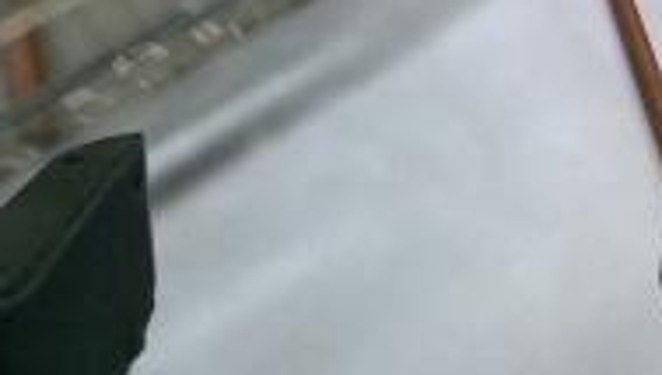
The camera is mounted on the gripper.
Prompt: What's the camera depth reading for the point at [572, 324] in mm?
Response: 175

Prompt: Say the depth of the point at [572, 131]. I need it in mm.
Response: 186

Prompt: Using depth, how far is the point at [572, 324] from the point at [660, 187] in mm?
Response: 42

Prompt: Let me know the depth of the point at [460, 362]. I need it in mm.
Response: 170

